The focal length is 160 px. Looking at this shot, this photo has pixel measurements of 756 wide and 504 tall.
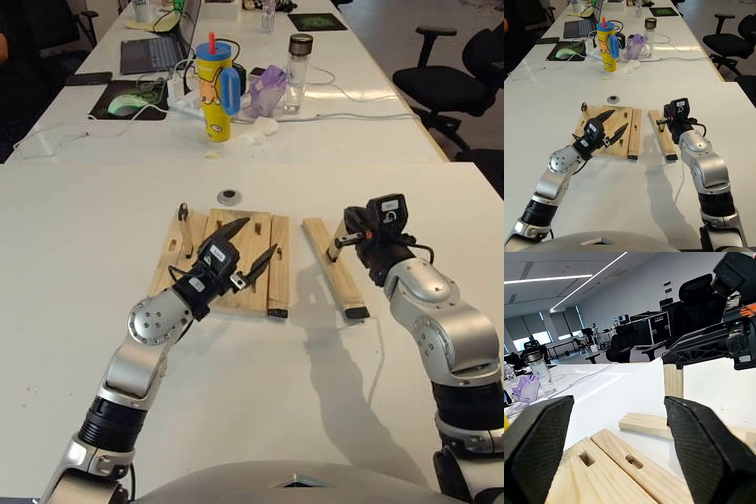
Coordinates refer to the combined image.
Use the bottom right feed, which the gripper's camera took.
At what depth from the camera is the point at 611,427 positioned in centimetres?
32.9

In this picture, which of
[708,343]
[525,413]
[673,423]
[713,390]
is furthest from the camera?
[713,390]

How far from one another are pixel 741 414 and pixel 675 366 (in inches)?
6.98

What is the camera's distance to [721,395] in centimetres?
34.9

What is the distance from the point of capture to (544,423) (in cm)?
6.3

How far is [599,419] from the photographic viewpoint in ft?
1.217

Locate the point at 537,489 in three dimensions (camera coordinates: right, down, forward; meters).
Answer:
(-0.035, 0.042, 0.055)

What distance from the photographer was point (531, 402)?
0.587 m

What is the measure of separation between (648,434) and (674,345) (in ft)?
0.527

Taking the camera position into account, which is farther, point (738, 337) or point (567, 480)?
point (567, 480)

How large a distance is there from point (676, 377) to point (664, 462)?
0.400ft

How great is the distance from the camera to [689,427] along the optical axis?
0.071m

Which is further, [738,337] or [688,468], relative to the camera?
[738,337]

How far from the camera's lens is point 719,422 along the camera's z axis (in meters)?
0.064

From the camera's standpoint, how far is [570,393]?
605 millimetres

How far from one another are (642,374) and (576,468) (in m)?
0.434

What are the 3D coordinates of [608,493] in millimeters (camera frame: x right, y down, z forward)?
(-24, 133, 172)

